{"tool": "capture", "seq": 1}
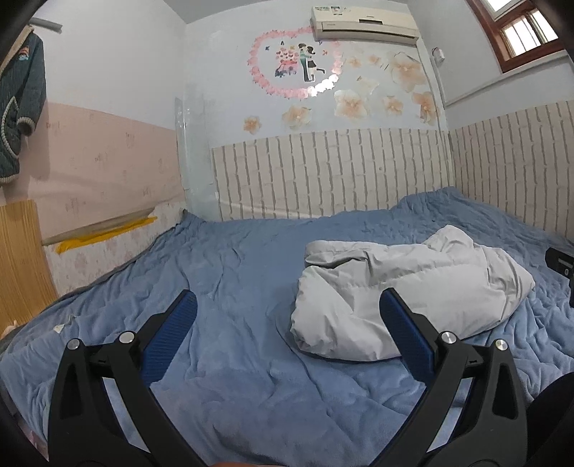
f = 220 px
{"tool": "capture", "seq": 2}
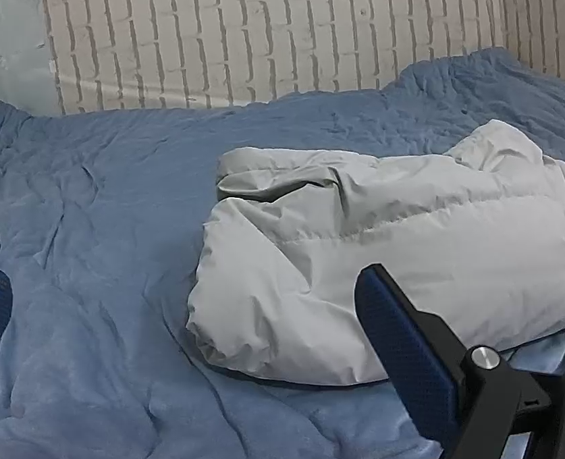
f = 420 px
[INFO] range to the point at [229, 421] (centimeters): 28
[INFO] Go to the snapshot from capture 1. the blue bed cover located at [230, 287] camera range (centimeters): 60
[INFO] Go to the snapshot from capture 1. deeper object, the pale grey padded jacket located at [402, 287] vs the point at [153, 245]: point at [153, 245]
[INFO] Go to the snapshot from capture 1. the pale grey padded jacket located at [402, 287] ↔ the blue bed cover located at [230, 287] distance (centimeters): 46
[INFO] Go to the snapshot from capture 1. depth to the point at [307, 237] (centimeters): 108
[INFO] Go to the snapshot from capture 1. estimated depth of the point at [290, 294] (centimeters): 54
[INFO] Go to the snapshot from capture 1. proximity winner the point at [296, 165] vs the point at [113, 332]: point at [113, 332]
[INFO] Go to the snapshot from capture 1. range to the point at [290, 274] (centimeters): 67
